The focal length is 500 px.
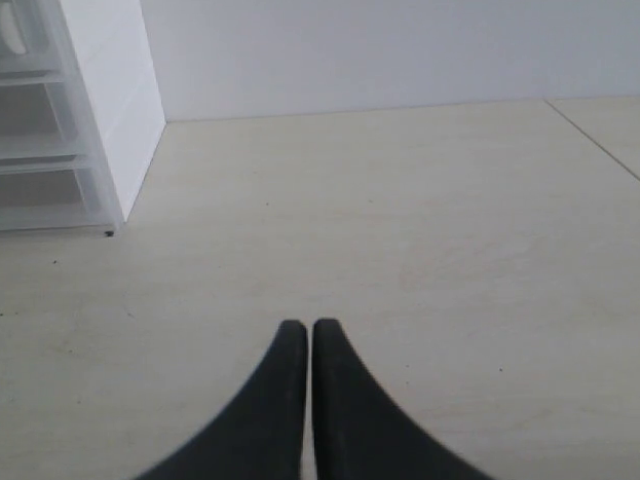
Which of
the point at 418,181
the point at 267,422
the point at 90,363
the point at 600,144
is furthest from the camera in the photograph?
the point at 600,144

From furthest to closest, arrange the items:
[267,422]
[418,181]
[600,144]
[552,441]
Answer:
[600,144]
[418,181]
[552,441]
[267,422]

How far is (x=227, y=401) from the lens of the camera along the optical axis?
31.6cm

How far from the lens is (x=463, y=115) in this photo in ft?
2.151

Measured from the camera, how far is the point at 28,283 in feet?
1.356

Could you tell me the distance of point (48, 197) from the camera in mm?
455

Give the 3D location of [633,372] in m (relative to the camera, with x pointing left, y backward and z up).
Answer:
(-0.196, -0.325, -0.083)

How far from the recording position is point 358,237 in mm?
448

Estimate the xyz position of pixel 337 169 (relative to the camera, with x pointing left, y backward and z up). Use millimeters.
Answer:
(-19, -551, 78)

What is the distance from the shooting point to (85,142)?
0.420 metres

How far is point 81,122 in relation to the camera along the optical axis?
41.1 centimetres

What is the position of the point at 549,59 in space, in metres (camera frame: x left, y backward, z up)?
(-0.294, -0.649, 0.232)

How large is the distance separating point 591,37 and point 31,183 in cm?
65.7

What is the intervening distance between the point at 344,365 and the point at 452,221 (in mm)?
389

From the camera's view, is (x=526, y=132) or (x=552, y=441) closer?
(x=552, y=441)

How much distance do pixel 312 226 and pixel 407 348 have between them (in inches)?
6.34

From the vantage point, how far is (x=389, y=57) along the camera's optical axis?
63.1 cm

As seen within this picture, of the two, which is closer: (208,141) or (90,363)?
(90,363)

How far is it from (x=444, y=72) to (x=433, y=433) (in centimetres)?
49.0

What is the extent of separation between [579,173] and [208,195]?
15.07 inches

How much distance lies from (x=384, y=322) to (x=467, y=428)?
3.61 inches

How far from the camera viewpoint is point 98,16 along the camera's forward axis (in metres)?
0.430

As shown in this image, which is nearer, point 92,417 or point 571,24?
point 92,417
